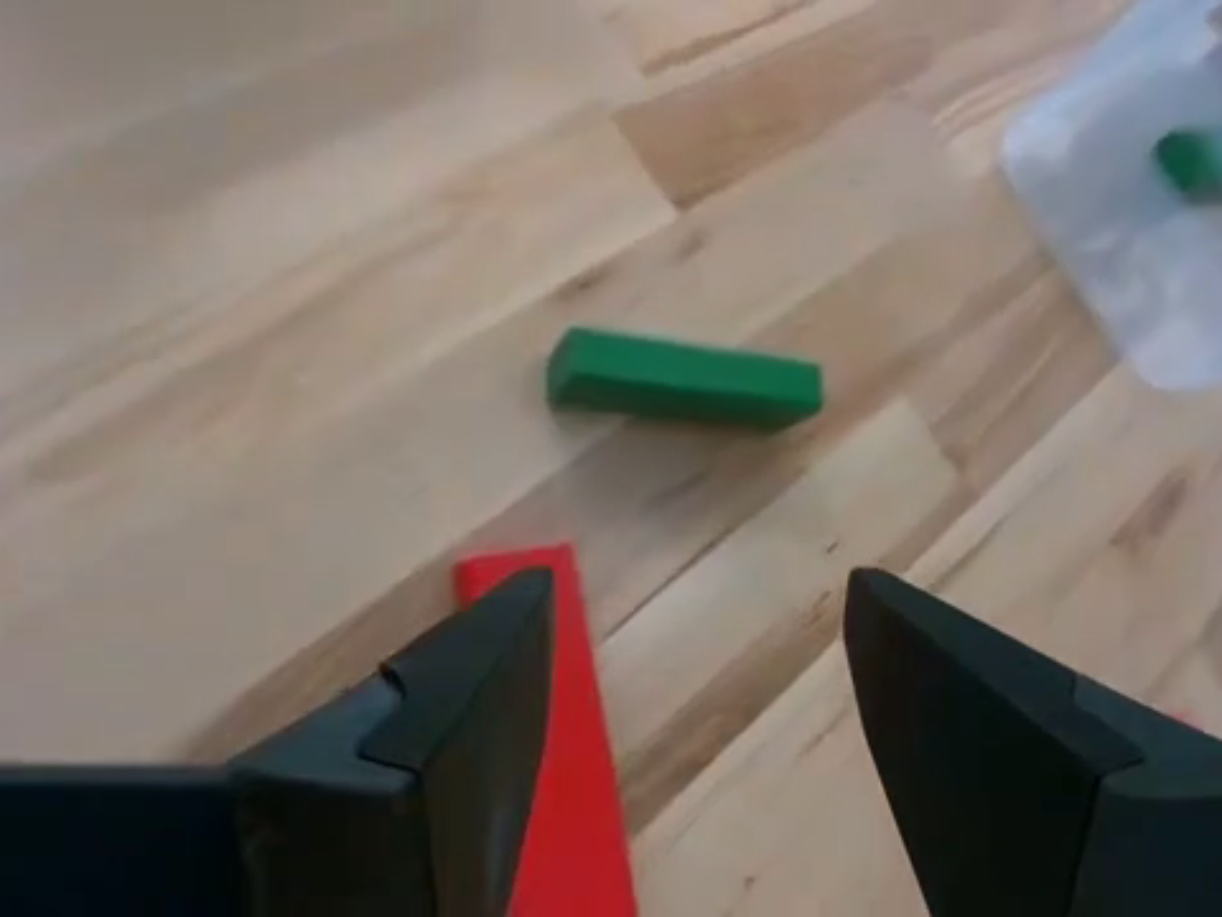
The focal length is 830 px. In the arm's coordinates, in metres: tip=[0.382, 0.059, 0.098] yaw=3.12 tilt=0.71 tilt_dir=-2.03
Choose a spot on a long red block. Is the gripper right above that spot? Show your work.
Long red block: at (563, 767)
Going straight down, the gripper lands at: (534, 654)
Offset right in the picture ≈ 0.006 m
Offset up in the picture ≈ -0.027 m
Picture right, in the arm's axes = (cos(yaw), sin(yaw)) = (cos(3.12), sin(3.12)) = (-1.000, 0.022)
Picture up, in the arm's axes = (-sin(yaw), cos(yaw)) = (-0.022, -1.000)
Move = offset right × picture right + offset up × picture up = 0.006 × (-1.000, 0.022) + (-0.027) × (-0.022, -1.000) = (-0.005, 0.027) m
Target = tip + move = (0.382, 0.059) + (-0.005, 0.027) = (0.377, 0.086) m
Distance to move = √((-0.005)² + 0.027²) = 0.027 m
Lined up (within 0.02 m)? 0.027 ≥ 0.02, so no
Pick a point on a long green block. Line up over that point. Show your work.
Long green block: at (686, 380)
Going straight down, the gripper lands at: (534, 654)
Offset right in the picture ≈ 0.032 m
Offset up in the picture ≈ 0.070 m
Picture right, in the arm's axes = (cos(yaw), sin(yaw)) = (cos(3.12), sin(3.12)) = (-1.000, 0.022)
Picture up, in the arm's axes = (-sin(yaw), cos(yaw)) = (-0.022, -1.000)
Move = offset right × picture right + offset up × picture up = 0.032 × (-1.000, 0.022) + 0.070 × (-0.022, -1.000) = (-0.034, -0.069) m
Target = tip + move = (0.382, 0.059) + (-0.034, -0.069) = (0.348, -0.010) m
Distance to move = √((-0.034)² + (-0.069)²) = 0.077 m
Lined up to begin with (within 0.02 m)? 0.077 ≥ 0.02, so no
